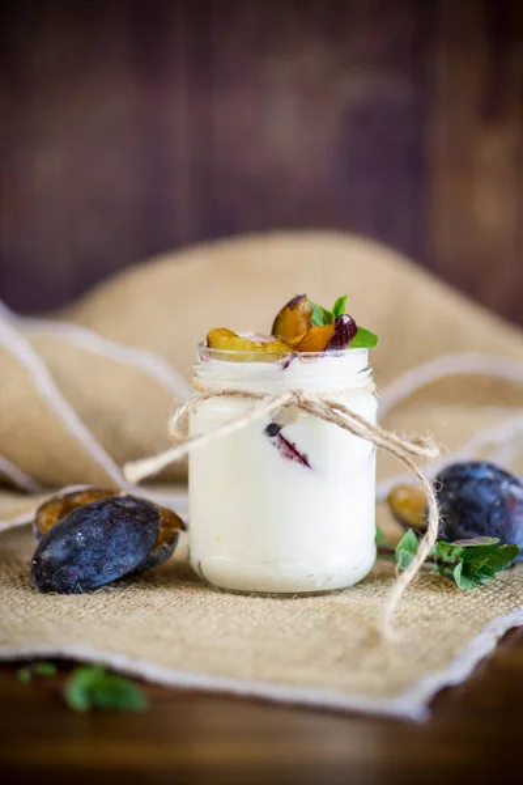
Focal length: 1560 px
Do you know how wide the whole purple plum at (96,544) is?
~3.0 cm.
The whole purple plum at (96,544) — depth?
~56.9 cm.
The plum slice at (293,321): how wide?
~1.2 cm.
